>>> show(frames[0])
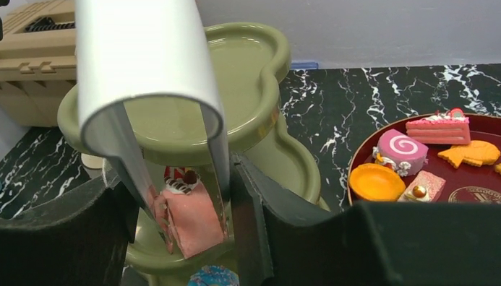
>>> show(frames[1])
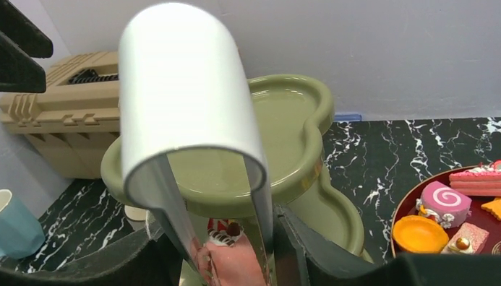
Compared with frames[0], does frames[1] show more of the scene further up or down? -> up
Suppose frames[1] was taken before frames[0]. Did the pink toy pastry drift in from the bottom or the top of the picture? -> the bottom
